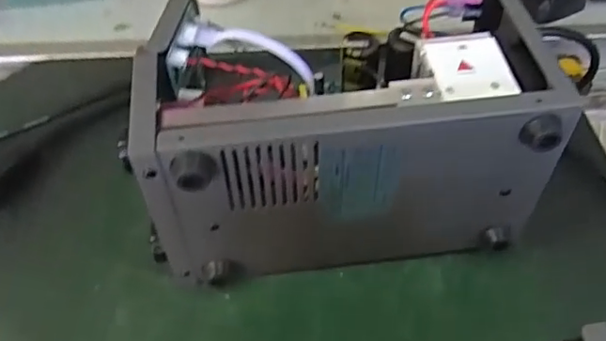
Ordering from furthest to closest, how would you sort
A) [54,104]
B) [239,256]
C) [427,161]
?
[54,104] → [239,256] → [427,161]

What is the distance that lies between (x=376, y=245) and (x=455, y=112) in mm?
129

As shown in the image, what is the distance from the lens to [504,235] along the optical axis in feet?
1.450

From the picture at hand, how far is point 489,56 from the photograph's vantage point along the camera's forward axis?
0.398 meters

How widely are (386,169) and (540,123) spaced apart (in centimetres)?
10.0

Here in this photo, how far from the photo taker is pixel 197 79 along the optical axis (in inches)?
18.38

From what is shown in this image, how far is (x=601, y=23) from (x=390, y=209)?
1.648 feet

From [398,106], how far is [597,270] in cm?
23.7

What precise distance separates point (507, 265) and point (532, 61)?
165 millimetres

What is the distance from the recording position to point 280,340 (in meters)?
0.426

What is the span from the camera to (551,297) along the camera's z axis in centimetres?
43.7

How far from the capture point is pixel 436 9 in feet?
1.497

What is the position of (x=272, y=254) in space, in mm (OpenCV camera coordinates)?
(-23, 66, 450)

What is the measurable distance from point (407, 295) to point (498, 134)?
157 millimetres

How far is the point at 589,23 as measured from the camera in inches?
28.71

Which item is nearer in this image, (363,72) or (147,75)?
(147,75)

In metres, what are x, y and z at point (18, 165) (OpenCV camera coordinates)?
(-0.242, -0.004, 0.503)

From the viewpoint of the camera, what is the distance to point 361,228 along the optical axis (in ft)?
1.376

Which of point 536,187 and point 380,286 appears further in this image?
point 380,286

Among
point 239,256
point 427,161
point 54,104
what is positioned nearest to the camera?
point 427,161

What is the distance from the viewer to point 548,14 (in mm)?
682

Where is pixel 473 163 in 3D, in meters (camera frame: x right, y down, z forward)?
(0.116, -0.004, 0.385)
